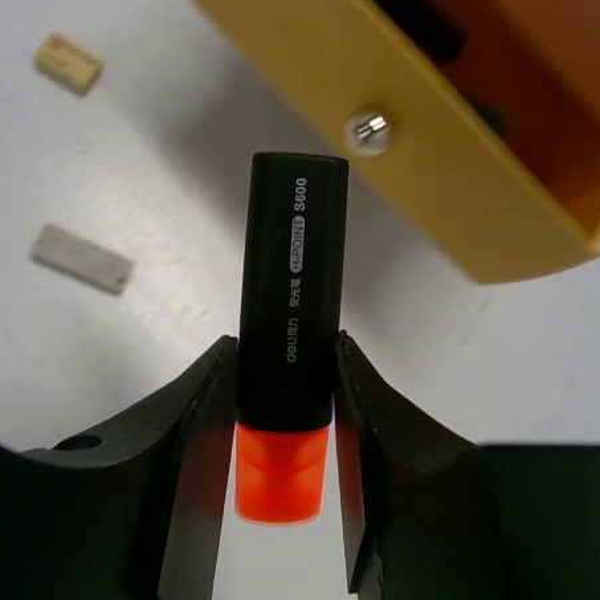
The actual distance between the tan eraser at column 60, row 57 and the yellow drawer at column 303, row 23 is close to 17.5 cm.
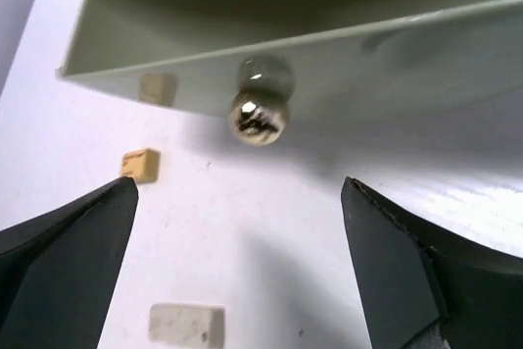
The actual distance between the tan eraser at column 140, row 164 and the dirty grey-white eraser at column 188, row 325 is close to 11.9 cm.
